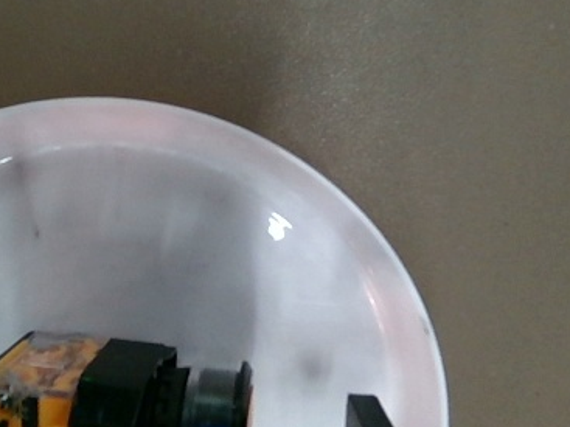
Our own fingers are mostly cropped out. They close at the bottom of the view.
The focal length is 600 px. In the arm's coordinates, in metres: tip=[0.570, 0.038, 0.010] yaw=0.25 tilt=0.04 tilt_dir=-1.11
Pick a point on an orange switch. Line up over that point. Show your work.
Orange switch: at (118, 416)
Spot straight below the gripper: (175, 409)
Gap right in the picture ≈ -0.012 m
Gap up in the picture ≈ 0.008 m
Picture right, in the arm's axes = (cos(yaw), sin(yaw)) = (cos(0.25), sin(0.25)) = (0.969, 0.247)
Picture up, in the arm's axes = (-sin(yaw), cos(yaw)) = (-0.247, 0.969)
Move = gap right * picture right + gap up * picture up = -0.012 * (0.969, 0.247) + 0.008 * (-0.247, 0.969) = (-0.014, 0.005) m
Target = tip + move = (0.570, 0.038) + (-0.014, 0.005) = (0.556, 0.043) m
Length of the move = sqrt((-0.014)^2 + 0.005^2) = 0.015 m
Lined up to begin with (within 0.02 m)? 0.015 < 0.02, so yes
